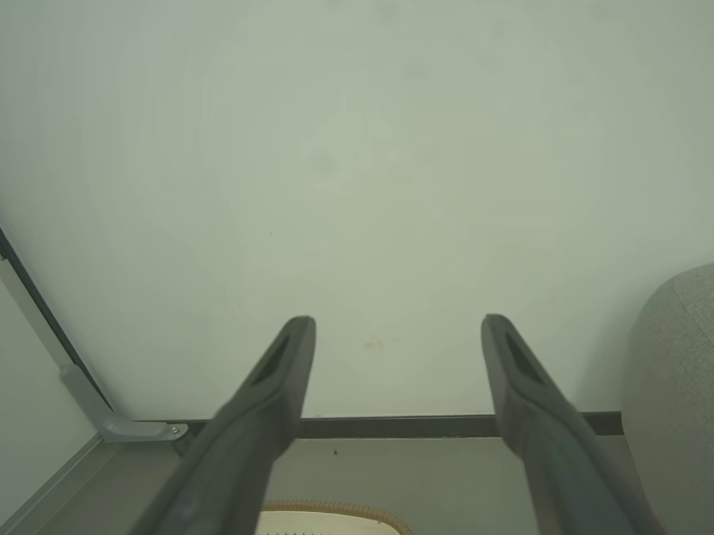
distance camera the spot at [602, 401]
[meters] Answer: 0.595 meters
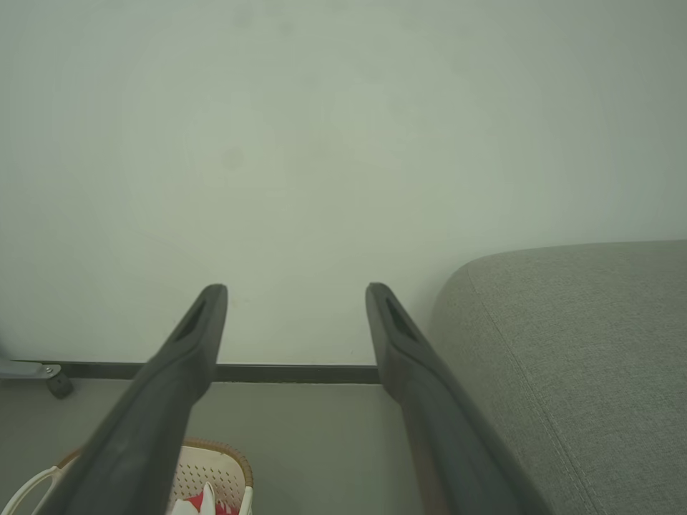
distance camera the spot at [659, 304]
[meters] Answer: 0.340 meters
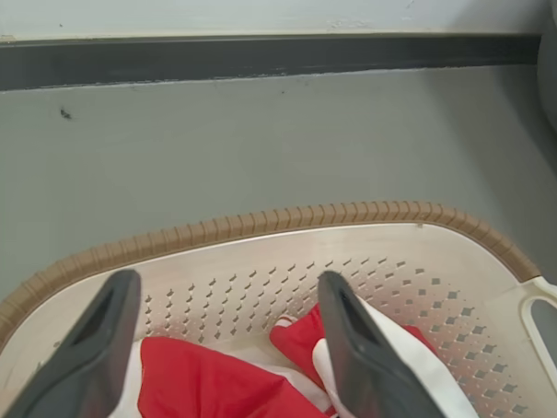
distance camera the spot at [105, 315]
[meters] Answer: 0.089 meters
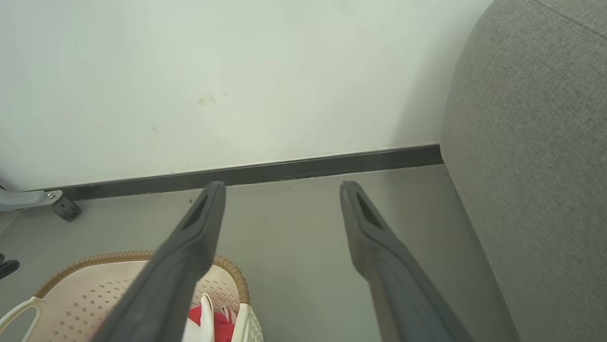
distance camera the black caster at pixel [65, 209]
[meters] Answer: 0.638 meters
